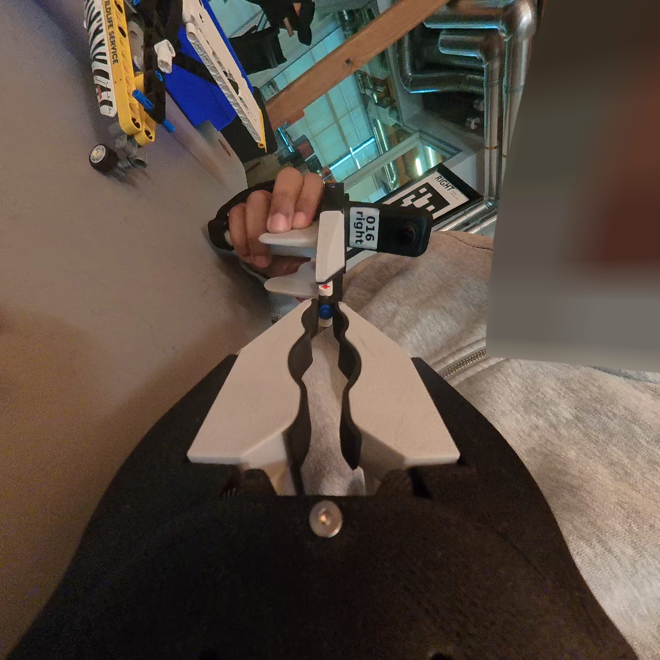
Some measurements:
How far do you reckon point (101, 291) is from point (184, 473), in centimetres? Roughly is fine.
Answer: ~11 cm
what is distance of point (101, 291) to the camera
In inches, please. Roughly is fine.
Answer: ~5 in
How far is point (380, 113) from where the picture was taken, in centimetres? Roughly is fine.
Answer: ~492 cm
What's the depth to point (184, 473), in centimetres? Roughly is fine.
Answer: ~6 cm
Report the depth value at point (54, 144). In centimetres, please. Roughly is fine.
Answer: ~15 cm
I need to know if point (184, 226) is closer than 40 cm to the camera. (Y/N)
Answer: Y
